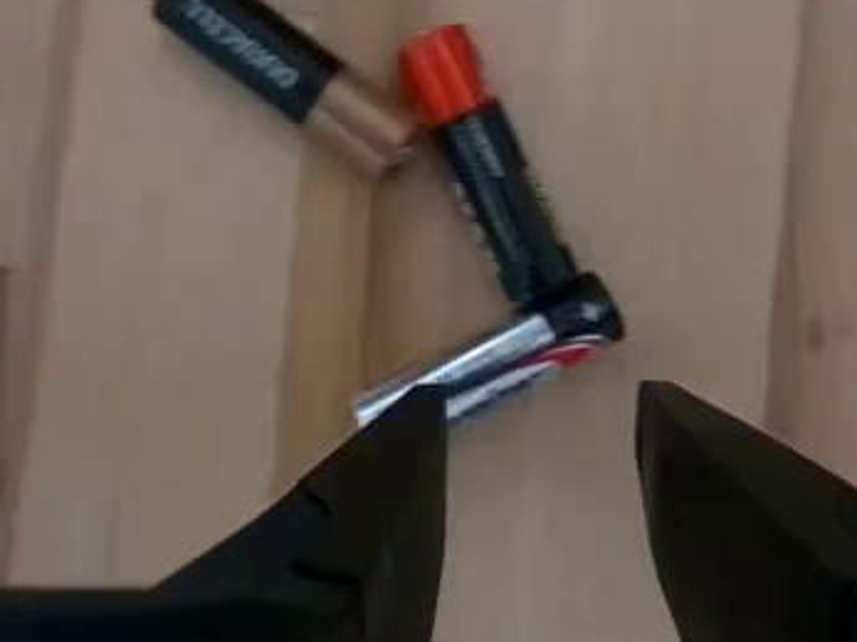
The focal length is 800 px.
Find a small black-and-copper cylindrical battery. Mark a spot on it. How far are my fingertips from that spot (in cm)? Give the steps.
Where the fingertips would meet: at (536, 418), depth ≈ 11.0 cm
Small black-and-copper cylindrical battery: at (213, 13), depth ≈ 13.1 cm
Forward = object depth - fingertip depth = 13.1 - 11.0 = 2.1 cm
Right of the fingertips ≈ -5.1 cm
Down from the fingertips ≈ -6.3 cm
Total distance = √(forward² + right² + down²) = √(2.1² + (-5.1)² + (-6.3)²) = 8.4 cm
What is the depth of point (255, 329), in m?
0.144
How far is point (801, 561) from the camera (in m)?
0.063
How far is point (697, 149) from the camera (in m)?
0.152
